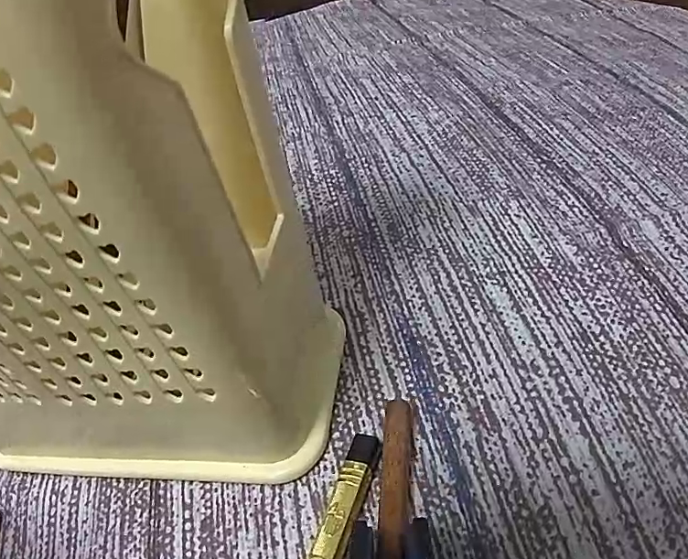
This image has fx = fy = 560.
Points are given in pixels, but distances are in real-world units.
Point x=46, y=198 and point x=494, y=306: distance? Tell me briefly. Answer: Roughly 13.2 centimetres.
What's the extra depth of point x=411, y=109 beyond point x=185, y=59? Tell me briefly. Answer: Point x=411, y=109 sits 18.2 centimetres further back.
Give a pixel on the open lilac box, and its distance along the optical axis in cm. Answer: I can't tell, because I don't see any open lilac box.
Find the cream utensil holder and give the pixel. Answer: x=36, y=241
